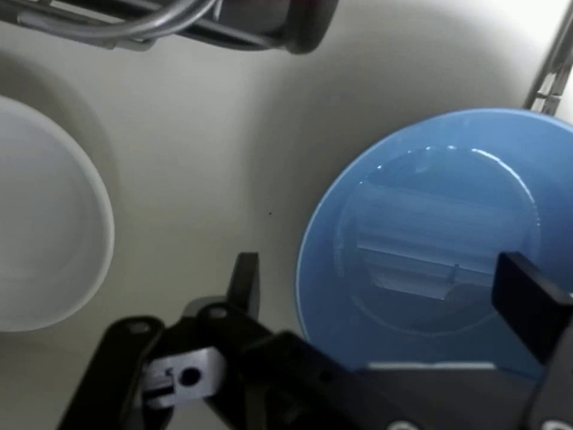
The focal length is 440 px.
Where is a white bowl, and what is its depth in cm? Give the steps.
Position in the image: (12, 209)
Opposite edges: (12, 99), (12, 331)
Span in pixels = 331 - 99 = 232 px
Physical span: about 13.4 cm
Depth = focal length * physical span / span in pixels = 440 * 13.4 / 232 = 25.4 cm
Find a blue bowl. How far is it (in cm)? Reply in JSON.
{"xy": [430, 209], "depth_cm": 26.2}
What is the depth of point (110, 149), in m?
0.259
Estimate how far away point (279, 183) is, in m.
0.263
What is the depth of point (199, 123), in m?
0.254
